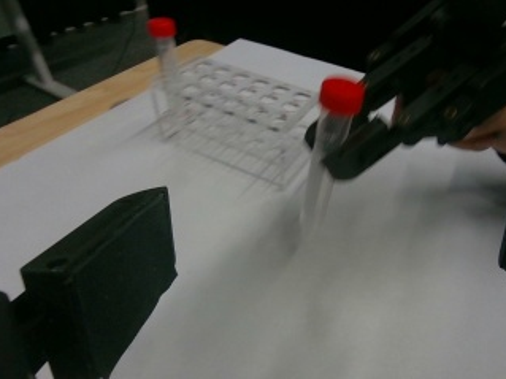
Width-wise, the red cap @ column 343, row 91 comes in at 2 cm.
